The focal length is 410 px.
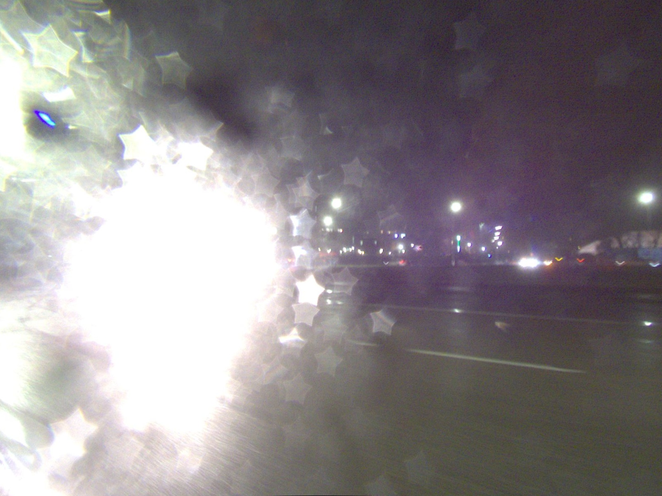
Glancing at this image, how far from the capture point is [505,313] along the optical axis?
9593mm

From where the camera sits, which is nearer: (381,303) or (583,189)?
(381,303)

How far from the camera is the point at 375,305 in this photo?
11658mm

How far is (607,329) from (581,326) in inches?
15.9

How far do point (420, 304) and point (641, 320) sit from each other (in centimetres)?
491

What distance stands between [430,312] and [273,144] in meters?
8.35

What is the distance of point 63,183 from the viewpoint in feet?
74.9

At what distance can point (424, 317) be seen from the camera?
371 inches

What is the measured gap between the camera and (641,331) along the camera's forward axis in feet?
24.3

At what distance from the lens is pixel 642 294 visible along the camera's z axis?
41.0ft

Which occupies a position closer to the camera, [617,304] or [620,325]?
[620,325]

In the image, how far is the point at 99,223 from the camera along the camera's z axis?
137 feet

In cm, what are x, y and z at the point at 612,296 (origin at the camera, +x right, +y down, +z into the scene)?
(827, 140, 1229)

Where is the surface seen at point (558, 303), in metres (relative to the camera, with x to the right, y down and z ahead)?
(6.30, 1.49, 11.52)

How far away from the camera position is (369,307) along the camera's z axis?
37.1 feet

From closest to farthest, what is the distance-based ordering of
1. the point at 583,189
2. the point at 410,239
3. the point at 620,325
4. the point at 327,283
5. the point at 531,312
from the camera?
the point at 620,325, the point at 531,312, the point at 327,283, the point at 583,189, the point at 410,239

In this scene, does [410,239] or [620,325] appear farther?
[410,239]

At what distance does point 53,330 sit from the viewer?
27.5ft

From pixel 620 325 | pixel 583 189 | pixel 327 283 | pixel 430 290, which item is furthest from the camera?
pixel 583 189

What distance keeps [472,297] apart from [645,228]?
7832 cm

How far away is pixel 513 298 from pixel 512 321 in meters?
4.84

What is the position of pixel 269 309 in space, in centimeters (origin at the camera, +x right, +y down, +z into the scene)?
(-164, 161, 1106)

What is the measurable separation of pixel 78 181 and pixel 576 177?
31746 millimetres
